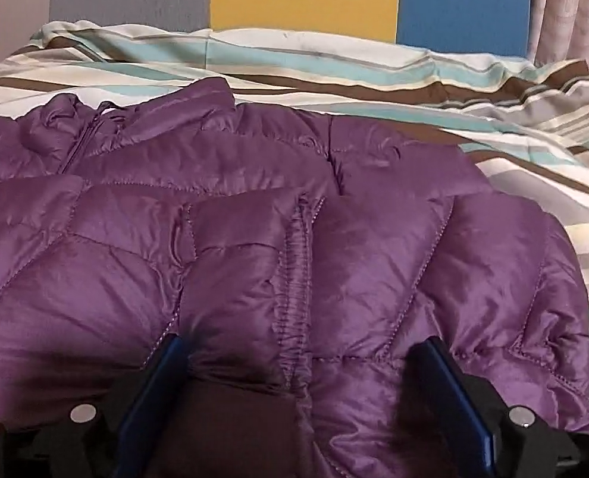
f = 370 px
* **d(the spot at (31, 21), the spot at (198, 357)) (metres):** 1.197
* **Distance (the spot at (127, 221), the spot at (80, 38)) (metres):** 0.651
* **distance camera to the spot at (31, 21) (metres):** 0.732
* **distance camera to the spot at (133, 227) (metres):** 0.145
